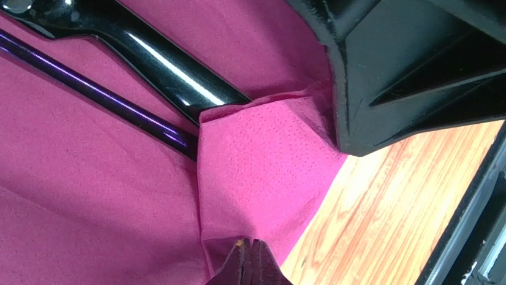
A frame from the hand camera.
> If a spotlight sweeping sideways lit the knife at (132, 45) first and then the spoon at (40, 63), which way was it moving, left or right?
left
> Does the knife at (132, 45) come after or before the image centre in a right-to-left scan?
after
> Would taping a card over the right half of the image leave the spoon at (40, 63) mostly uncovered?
yes
